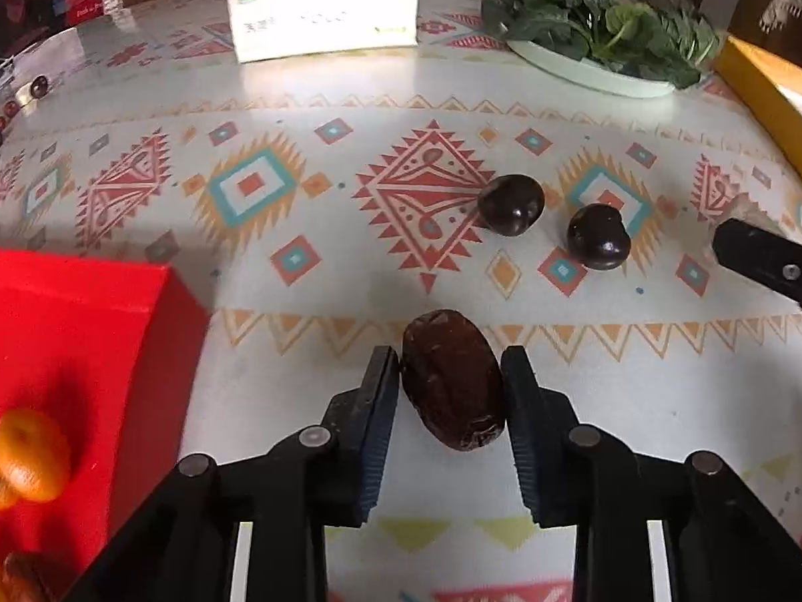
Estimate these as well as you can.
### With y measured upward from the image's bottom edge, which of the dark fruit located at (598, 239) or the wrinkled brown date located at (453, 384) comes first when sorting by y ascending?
The wrinkled brown date

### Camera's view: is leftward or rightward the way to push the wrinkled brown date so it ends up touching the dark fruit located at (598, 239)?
Rightward

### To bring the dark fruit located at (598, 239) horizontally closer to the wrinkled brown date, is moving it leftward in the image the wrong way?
No

